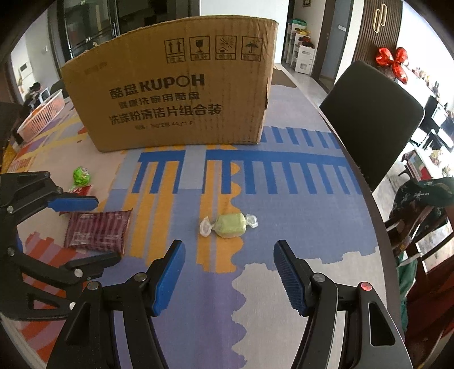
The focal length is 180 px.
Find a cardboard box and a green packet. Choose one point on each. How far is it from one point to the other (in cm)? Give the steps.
Cardboard box: at (185, 81), depth ≈ 13.1 cm
Green packet: at (229, 226), depth ≈ 14.1 cm
Offset in the image plane ≈ 13.5 cm
Depth offset = 14.1 - 13.1 = 1.0 cm
Distance = √(offset in the image plane² + depth offset²) = √(13.5² + 1.0²) = 13.5 cm
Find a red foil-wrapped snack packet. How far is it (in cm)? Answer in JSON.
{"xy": [90, 231], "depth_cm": 13.4}
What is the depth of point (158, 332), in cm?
9.9
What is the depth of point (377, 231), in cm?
14.6
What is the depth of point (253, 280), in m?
0.127
